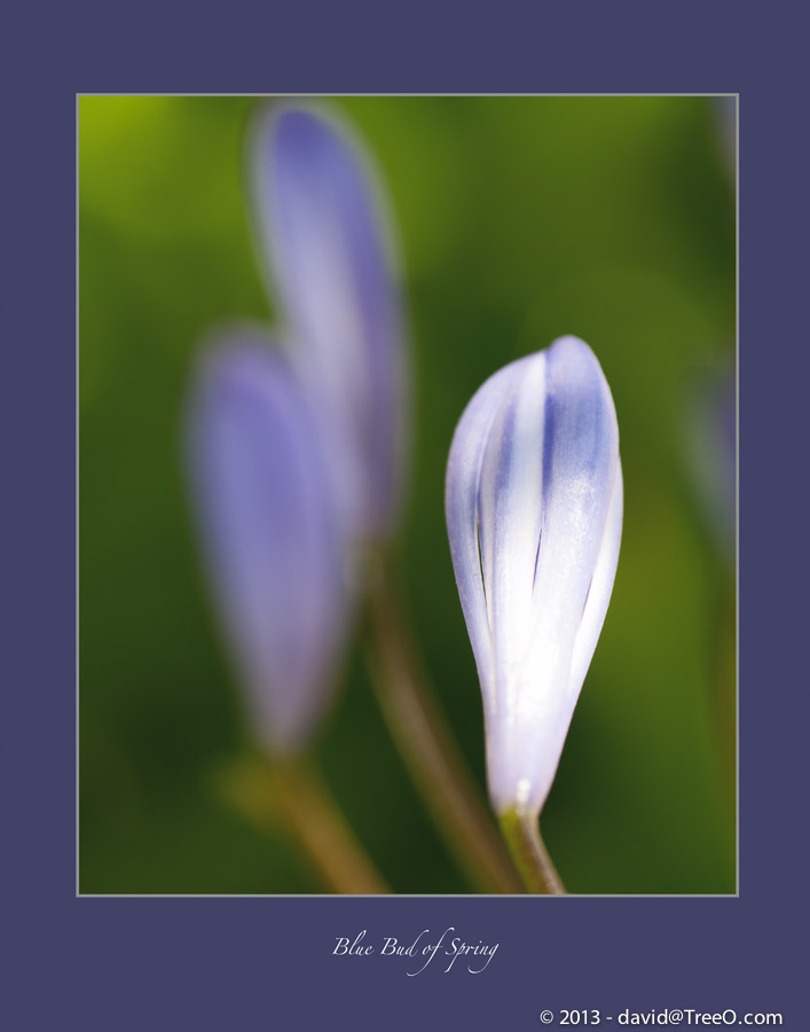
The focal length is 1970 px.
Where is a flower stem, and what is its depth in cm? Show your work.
Location: (432, 747)
Opposite edges: (366, 579), (494, 891)
Size in the image = sqrt((494 - 366)^2 + (891 - 579)^2) = 337 px
Actual size ≈ 2.2 cm
Depth = focal length * actual size / size in the image = 1970 * 2.2 / 337 = 12.9 cm
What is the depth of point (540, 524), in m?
0.096
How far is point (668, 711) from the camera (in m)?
0.150
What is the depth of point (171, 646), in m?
0.154
